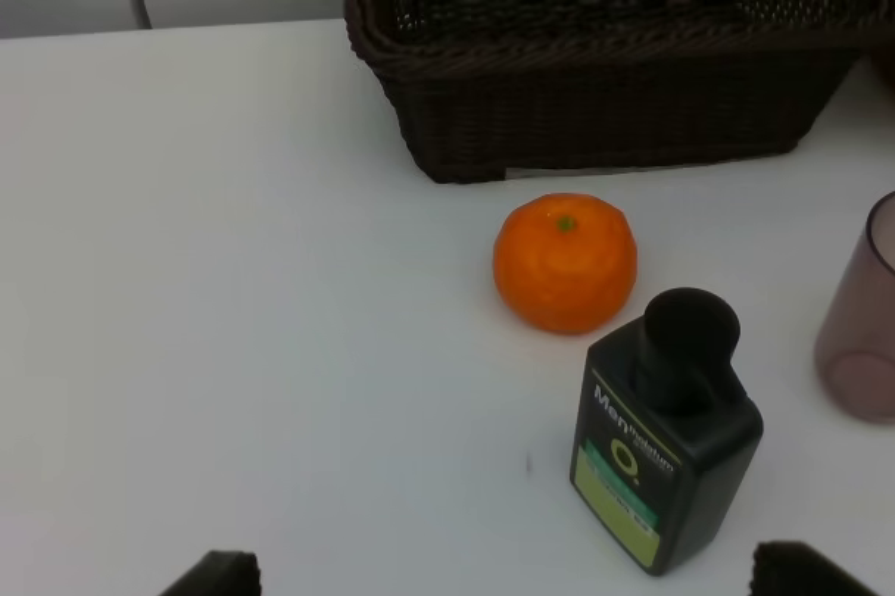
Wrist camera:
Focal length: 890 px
(1) The black rectangular pump bottle vs. the mauve cup: which is farther from the gripper fingertips?
Solution: mauve cup
(2) On the screen, to get to the dark brown basket at (498,87), which vertical direction does the black rectangular pump bottle need to take?
Solution: up
(3) I'm trying to figure out the layout here. Is the dark brown basket at (498,87) on the left or the right of the black rectangular pump bottle in the photo?
Solution: left
(4) If the gripper travels 30 centimeters the way it's pointing, do its fingertips stop short of the point level with the dark brown basket at (498,87)?
Solution: yes
